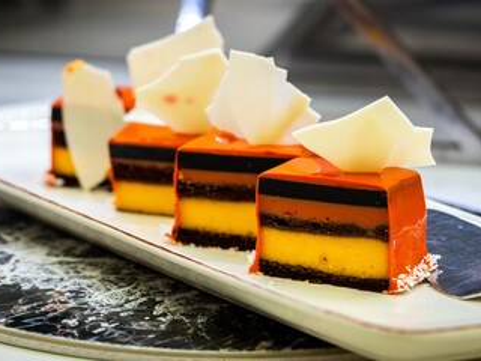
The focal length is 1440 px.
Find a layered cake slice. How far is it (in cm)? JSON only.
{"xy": [238, 152], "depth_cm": 51.3}
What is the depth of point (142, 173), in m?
0.562
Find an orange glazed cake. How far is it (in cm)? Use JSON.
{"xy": [349, 205], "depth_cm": 46.7}
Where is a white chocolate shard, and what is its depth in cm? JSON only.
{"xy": [370, 140], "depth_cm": 46.8}
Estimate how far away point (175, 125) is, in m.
0.561
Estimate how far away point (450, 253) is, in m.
0.491
